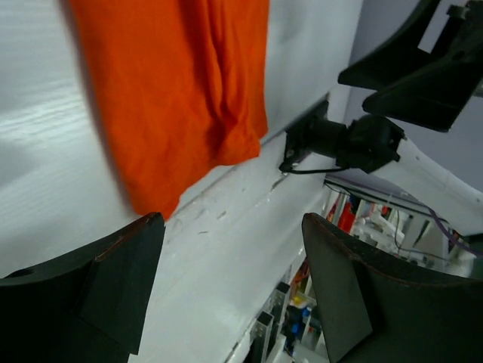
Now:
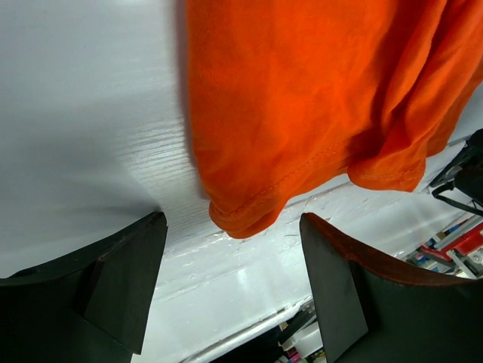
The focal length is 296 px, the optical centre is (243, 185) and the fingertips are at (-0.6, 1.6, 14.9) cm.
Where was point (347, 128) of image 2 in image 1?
[200, 125]
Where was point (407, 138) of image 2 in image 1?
[235, 119]
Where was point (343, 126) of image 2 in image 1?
[196, 124]
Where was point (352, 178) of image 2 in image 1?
[221, 161]
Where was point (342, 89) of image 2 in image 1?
[185, 100]
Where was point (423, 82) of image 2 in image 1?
[226, 83]
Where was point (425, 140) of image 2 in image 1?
[247, 119]
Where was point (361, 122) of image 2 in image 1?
[206, 119]
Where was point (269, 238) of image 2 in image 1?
[187, 238]
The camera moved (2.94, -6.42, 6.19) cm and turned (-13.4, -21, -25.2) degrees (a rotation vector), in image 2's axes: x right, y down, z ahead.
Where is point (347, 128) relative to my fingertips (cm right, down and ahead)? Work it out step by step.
In image 1: (200, 125)
Lens distortion: small
Corrected for the turn = (200, 125) rotated by (13.4, 21, 25.2) degrees = (358, 57)
Shift in y = 57 - 128 = -71 px
Pixels from centre = 57 - 185 = -128 px
Depth = (focal length · move down - pixels from centre · move ahead) / shift = (296 · (-6.42) - (-128) · 6.19) / (-71) = (-1900.32 - (-792.32)) / (-71) = -1108 / (-71) = 15.6 cm
Right of the camera = (x - centre x) · depth / focal length = (347 - 243) · 15.6 / 296 = 5.5 cm
Down from the camera = (y - centre y) · depth / focal length = (128 - 185) · 15.6 / 296 = -3.0 cm
From the fingertips = (right, down, depth) - fingertips = (5.5, -3.0, 15.6) - (-0.6, 1.6, 14.9) = (6.1, -4.6, 0.7) cm
Would closing now pinch that exact spot? no
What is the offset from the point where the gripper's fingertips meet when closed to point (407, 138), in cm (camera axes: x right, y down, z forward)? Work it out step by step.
In image 1: (235, 119)
Lens distortion: small
Corrected for the turn = (235, 119) rotated by (13.4, 21, 25.2) degrees = (401, 63)
Shift in y = 63 - 138 = -75 px
Pixels from centre = 63 - 185 = -122 px
Depth = (focal length · move down - pixels from centre · move ahead) / shift = (296 · (-6.42) - (-122) · 6.19) / (-75) = (-1900.32 - (-755.18)) / (-75) = -1145.14 / (-75) = 15.3 cm
Right of the camera = (x - centre x) · depth / focal length = (407 - 243) · 15.3 / 296 = 8.5 cm
Down from the camera = (y - centre y) · depth / focal length = (138 - 185) · 15.3 / 296 = -2.4 cm
From the fingertips = (right, down, depth) - fingertips = (8.5, -2.4, 15.3) - (-0.6, 1.6, 14.9) = (9.1, -4.0, 0.4) cm
Would closing now pinch that exact spot? no
